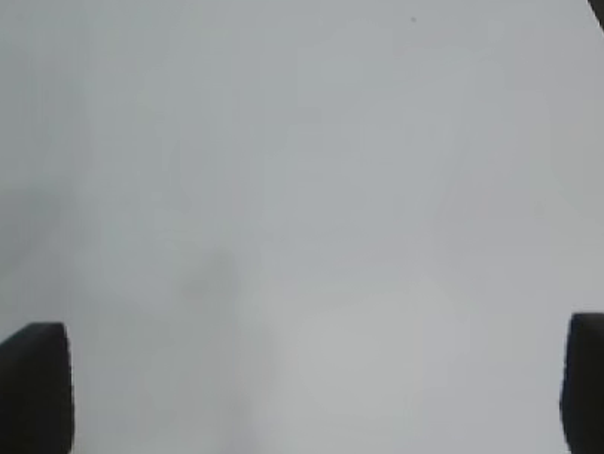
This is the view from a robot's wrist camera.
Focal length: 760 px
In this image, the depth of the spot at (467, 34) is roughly 0.512 m.
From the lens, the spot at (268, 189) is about 0.435 m away.
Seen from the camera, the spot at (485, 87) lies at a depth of 0.480 m.
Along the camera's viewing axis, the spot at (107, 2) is 0.549 m out.
